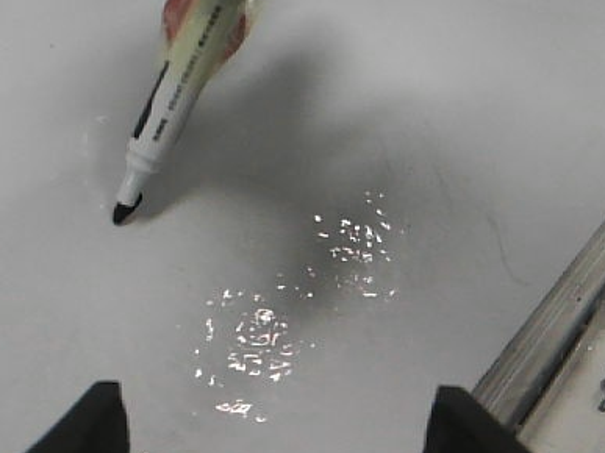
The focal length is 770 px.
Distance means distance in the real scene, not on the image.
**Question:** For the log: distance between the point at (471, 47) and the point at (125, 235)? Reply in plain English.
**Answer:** That's roughly 25.5 centimeters.

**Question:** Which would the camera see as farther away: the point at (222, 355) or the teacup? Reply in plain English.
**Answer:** I can't see the teacup here.

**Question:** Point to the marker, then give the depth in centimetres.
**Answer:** (172, 110), 26.6 centimeters

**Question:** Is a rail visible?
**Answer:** yes

